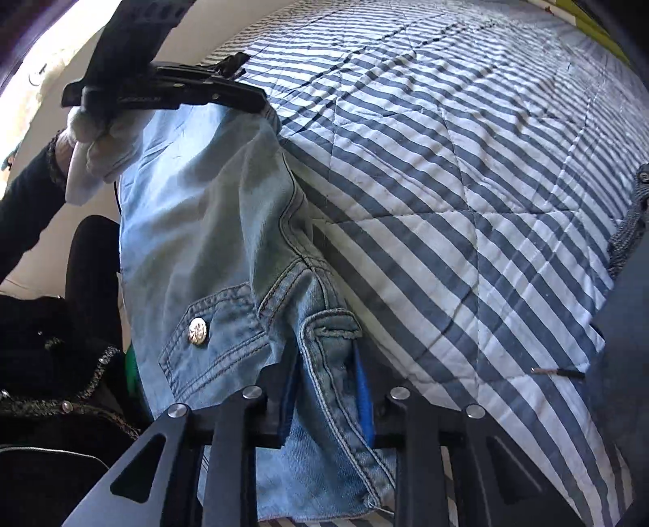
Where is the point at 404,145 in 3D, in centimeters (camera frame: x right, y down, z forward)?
(6.2, -10.6, 16.9)

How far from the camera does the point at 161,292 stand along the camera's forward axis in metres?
0.200

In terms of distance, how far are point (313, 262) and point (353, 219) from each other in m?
0.050

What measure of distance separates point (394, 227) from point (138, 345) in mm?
264

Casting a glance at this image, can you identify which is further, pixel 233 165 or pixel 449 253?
pixel 233 165

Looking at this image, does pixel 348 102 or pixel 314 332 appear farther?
pixel 348 102

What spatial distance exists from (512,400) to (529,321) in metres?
0.048

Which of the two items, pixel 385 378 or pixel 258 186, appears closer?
pixel 385 378

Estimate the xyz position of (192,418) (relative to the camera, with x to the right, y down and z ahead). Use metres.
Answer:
(-0.047, 0.048, 0.069)

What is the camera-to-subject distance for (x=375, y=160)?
0.173 metres

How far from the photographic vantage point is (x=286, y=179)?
159mm

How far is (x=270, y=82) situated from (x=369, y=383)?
0.387m

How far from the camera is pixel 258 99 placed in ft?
0.585

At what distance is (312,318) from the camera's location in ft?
0.399

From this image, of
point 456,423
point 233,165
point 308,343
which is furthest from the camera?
point 233,165

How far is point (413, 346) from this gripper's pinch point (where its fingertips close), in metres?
0.049

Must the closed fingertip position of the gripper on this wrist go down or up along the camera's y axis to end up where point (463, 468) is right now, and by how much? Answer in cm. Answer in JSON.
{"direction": "down", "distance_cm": 2.1}

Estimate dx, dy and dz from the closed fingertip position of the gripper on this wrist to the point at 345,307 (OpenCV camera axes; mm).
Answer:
(10, -22, 4)

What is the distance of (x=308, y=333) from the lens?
119 mm

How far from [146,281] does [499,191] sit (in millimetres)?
323

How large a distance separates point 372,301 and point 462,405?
0.084 m

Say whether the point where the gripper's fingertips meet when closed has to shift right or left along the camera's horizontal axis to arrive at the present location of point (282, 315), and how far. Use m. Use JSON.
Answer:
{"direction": "left", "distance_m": 0.024}

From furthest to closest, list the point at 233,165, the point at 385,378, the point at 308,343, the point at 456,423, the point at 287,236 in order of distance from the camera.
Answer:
the point at 233,165 → the point at 287,236 → the point at 308,343 → the point at 385,378 → the point at 456,423

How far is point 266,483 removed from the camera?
0.411ft

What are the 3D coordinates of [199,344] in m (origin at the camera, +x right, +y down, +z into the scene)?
(-0.093, 0.047, 0.165)

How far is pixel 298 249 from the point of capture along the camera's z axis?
0.143m

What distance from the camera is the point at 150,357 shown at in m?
0.190
